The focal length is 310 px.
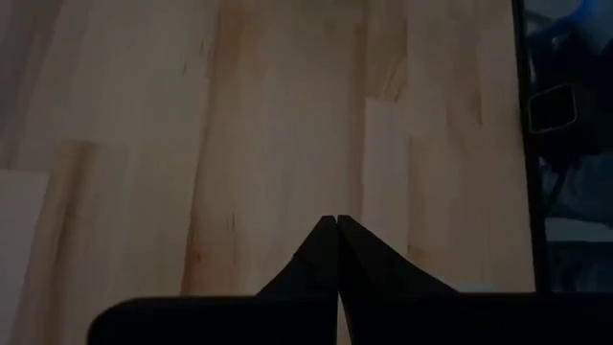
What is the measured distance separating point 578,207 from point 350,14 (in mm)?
311

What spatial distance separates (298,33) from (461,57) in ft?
0.607

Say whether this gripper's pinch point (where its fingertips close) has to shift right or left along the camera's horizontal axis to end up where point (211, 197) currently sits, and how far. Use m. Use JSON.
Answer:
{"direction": "left", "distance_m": 0.083}

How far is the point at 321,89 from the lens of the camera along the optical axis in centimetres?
27.7

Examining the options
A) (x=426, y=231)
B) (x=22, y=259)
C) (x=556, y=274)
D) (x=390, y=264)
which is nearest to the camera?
(x=390, y=264)

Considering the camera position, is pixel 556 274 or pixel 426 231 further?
pixel 556 274

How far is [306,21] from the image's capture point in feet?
0.935

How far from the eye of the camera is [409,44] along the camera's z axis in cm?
31.8

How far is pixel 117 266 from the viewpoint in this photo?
0.206 m

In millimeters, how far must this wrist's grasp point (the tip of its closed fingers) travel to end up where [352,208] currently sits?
158

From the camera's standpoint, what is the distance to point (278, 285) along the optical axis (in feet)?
0.200

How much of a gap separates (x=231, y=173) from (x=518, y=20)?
391 millimetres

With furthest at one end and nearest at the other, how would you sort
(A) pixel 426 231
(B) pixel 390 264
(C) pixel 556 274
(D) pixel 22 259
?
(C) pixel 556 274 > (A) pixel 426 231 > (D) pixel 22 259 > (B) pixel 390 264

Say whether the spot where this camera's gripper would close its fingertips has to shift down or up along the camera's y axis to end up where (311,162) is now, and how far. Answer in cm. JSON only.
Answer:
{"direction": "up", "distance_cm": 3.0}

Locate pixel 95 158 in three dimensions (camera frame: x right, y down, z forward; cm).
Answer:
(-14.8, -1.2, 21.4)

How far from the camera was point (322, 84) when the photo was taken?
0.278 meters

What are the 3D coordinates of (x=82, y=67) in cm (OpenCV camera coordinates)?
(-16.3, -7.8, 22.2)

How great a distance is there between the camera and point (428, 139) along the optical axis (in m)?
0.303

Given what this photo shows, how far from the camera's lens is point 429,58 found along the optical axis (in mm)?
322

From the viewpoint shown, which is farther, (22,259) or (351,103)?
(351,103)

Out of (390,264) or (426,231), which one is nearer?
(390,264)

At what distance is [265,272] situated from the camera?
0.769 ft

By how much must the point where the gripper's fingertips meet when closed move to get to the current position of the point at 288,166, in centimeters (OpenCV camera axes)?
(-2.6, -2.6, 14.6)

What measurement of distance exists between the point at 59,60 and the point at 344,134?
0.726ft

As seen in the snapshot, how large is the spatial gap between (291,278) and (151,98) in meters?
0.219

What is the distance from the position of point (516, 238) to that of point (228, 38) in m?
0.337

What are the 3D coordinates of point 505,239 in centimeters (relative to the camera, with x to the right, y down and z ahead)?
(19.8, 6.4, 30.9)
